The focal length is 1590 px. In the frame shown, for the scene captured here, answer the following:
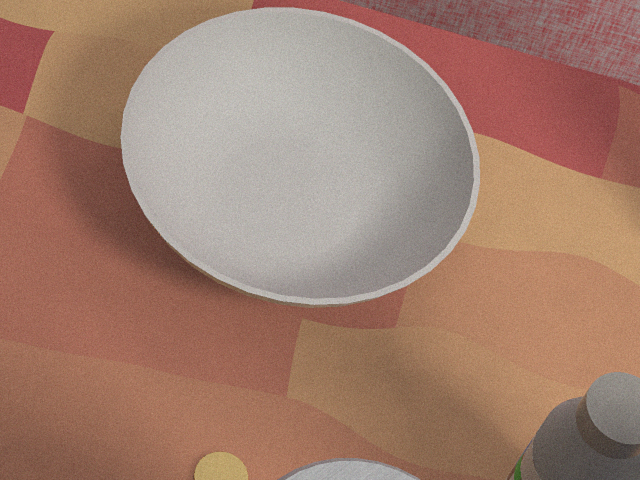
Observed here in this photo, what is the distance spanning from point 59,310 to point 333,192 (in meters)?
0.144

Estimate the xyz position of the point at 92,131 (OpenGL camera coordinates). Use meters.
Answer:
(-0.108, 0.052, -0.756)

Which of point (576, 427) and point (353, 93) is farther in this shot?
point (353, 93)

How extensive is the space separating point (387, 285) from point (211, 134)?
12.2cm

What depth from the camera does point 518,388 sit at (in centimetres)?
72.1

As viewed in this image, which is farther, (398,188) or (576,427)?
(398,188)

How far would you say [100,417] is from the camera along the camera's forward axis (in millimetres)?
677

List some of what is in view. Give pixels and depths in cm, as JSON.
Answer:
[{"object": "bowl", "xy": [300, 157], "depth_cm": 76.5}]

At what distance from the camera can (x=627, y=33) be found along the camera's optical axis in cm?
100.1

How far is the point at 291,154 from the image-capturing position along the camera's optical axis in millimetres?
765

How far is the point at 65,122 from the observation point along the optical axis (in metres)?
0.756

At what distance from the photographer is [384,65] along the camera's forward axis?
30.19 inches

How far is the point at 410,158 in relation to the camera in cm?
76.1

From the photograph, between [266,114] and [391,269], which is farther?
[266,114]

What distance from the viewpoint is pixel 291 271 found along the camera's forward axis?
72.8 cm

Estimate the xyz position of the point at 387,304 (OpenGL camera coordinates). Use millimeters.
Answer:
(31, -30, -733)

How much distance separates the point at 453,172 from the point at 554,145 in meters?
0.084
